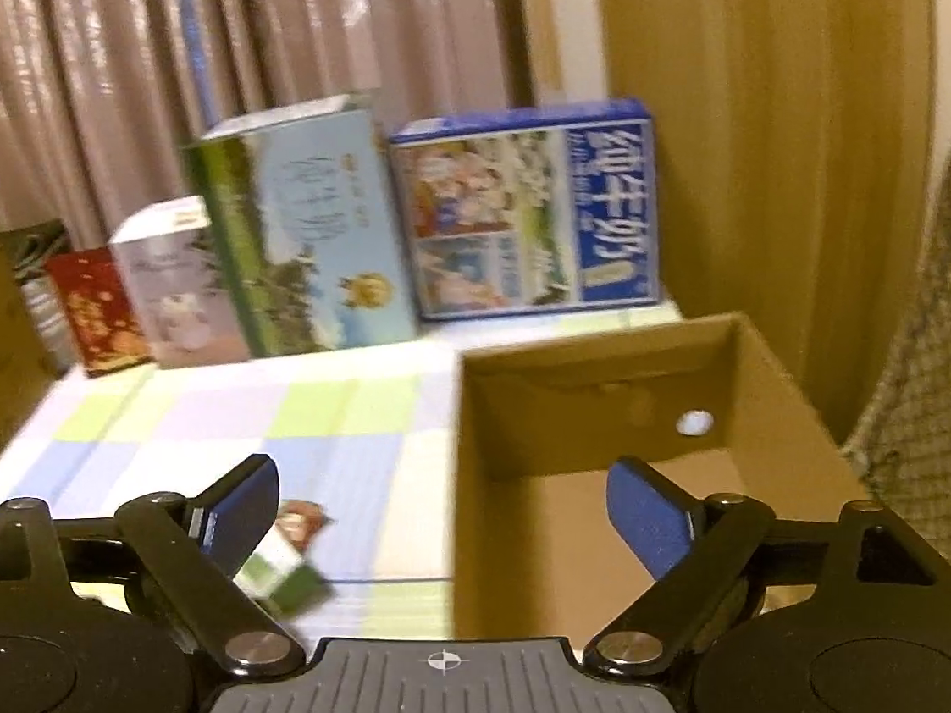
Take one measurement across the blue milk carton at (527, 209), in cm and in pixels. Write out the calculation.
Physical size ≈ 22.8 cm
Edge pixels: (518, 109), (537, 312)
Size in pixels = √((537 − 518)² + (312 − 109)²) = 204 px
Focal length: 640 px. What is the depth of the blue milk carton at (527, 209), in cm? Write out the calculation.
Depth = focal length × physical size / size in pixels = 640 × 22.8 / 204 = 71.5 cm
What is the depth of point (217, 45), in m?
1.369
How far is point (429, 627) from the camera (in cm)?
38.9
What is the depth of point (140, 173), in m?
1.556
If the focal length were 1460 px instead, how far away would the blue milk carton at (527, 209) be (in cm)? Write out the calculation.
Depth = focal length × physical size / size in pixels = 1460 × 22.8 / 204 = 163.2 cm
